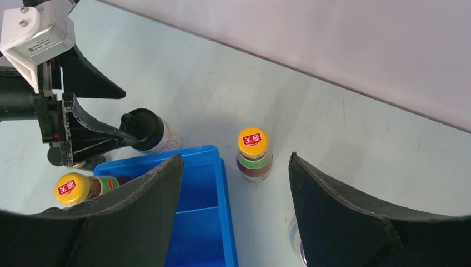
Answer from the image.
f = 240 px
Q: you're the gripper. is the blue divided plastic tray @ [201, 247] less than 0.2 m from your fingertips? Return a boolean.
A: false
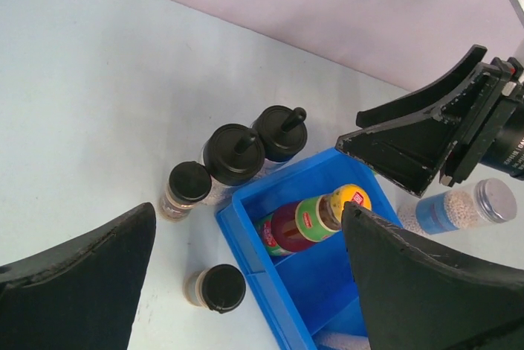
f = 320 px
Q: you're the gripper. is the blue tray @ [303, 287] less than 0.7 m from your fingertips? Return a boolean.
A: true
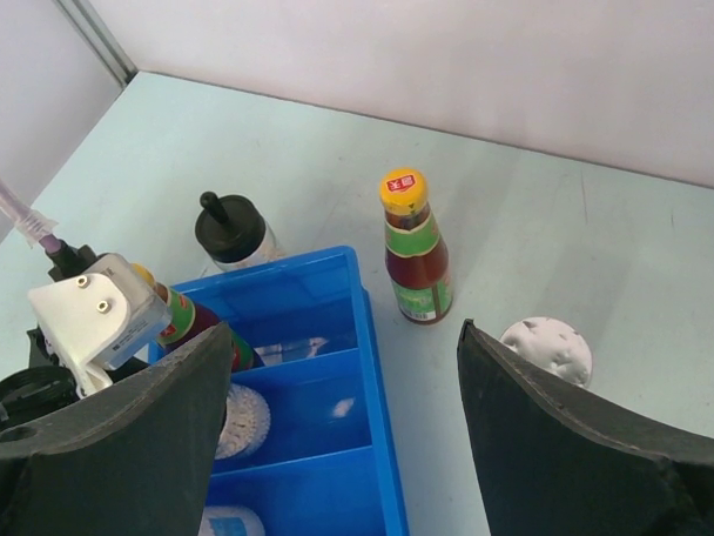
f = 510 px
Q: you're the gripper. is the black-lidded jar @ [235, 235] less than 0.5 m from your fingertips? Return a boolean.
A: true
